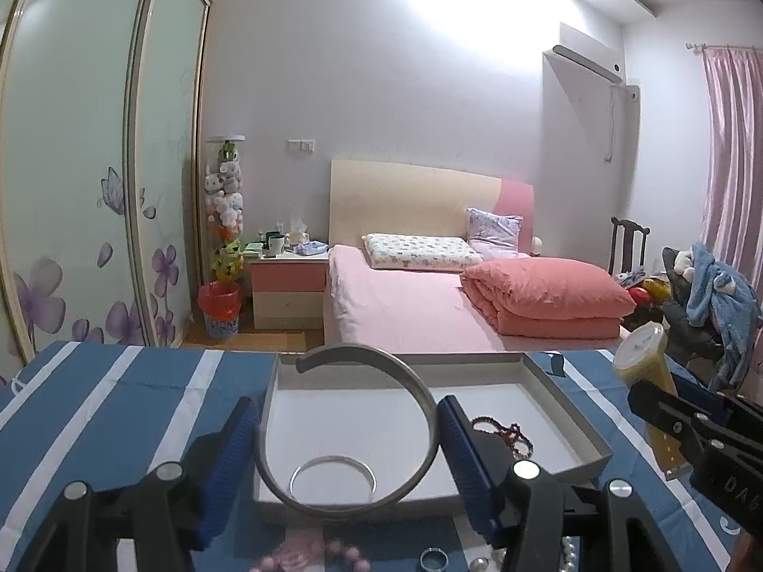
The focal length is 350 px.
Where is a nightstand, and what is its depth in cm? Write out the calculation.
Position in the image: (288, 284)
Edge pixels: (287, 253), (288, 329)
Apparent size = √((288 - 287)² + (329 - 253)²) = 76 px
Real size ≈ 47.0 cm
Depth = focal length · real size / apparent size = 350 · 47.0 / 76 = 216.4 cm
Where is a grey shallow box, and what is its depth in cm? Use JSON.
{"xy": [354, 411], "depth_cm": 36.2}
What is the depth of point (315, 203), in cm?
216.9
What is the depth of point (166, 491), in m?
0.061
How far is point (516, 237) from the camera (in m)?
2.175
